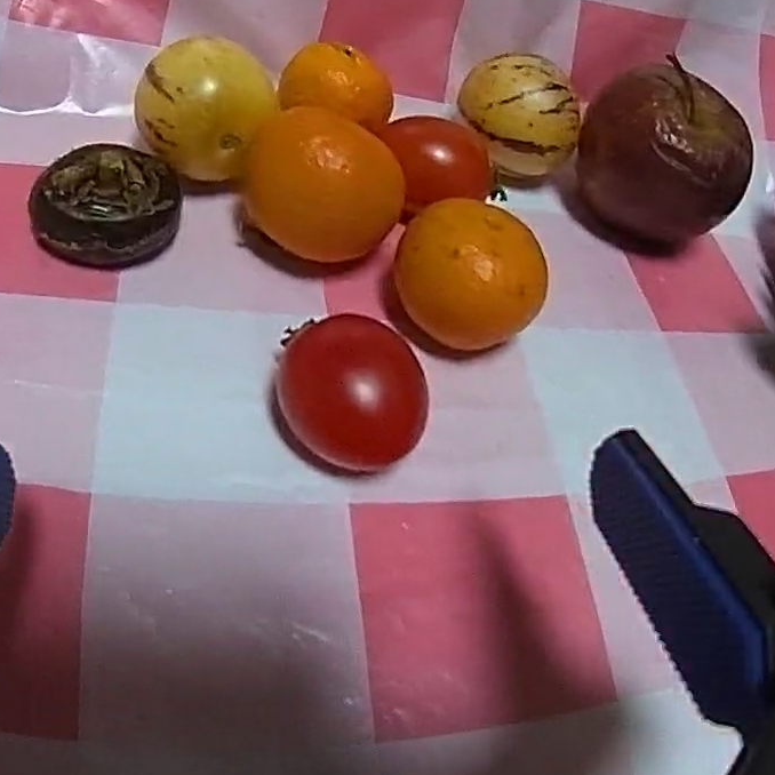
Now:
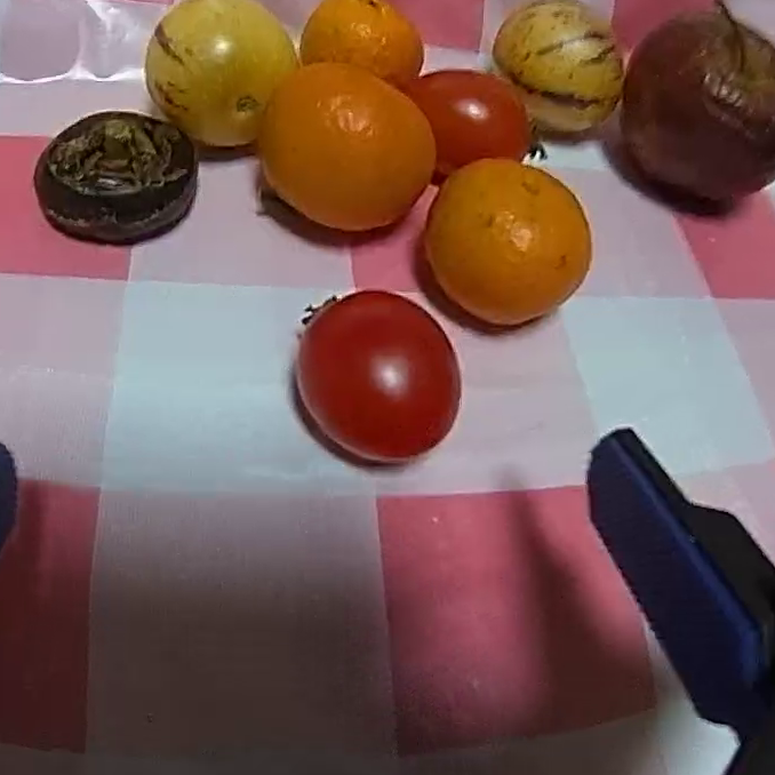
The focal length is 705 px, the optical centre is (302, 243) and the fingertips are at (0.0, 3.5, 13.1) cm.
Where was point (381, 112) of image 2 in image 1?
[357, 152]
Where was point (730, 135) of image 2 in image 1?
[680, 180]
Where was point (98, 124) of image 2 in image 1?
[92, 154]
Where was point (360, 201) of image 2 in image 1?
[335, 235]
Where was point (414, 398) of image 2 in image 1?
[386, 412]
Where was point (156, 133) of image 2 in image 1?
[145, 165]
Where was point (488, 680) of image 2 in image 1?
[458, 674]
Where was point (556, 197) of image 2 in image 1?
[516, 233]
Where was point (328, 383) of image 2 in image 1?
[306, 398]
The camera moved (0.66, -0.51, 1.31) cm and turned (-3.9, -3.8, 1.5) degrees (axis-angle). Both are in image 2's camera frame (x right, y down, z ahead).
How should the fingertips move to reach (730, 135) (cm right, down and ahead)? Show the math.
Same point in image 1: (680, 180)
Lens distortion: too large to triangulate
Depth ~ 18.4 cm
Right of the camera ~ 13.1 cm
Down from the camera ~ -3.3 cm
Offset = (right, down, depth) - fingertips = (13.1, -3.3, 18.4) - (0.0, 3.5, 13.1) = (13.1, -6.8, 5.3) cm
Would the fingertips close on that exact spot? no
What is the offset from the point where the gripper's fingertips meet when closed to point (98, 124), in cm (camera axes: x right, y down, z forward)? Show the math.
Same point in image 1: (92, 154)
Lens distortion: small
Corrected for the turn = (92, 154) rotated by (3.9, 3.8, -1.5) degrees = (137, 112)
Disparity in x = 137 - 98 = 39 px
Pixels from centre = 137 - 302 = -165 px
Depth = (focal length * move right - pixels from centre * move ahead) / disparity = (705 * 0.66 - (-165) * 1.31) / 39 = (465.3 - (-216.15)) / 39 = 681.45 / 39 = 17.5 cm
Right of the camera ~ -5.3 cm
Down from the camera ~ -3.1 cm
Offset = (right, down, depth) - fingertips = (-5.3, -3.1, 17.5) - (0.0, 3.5, 13.1) = (-5.3, -6.6, 4.4) cm
Would the fingertips close on that exact spot? no
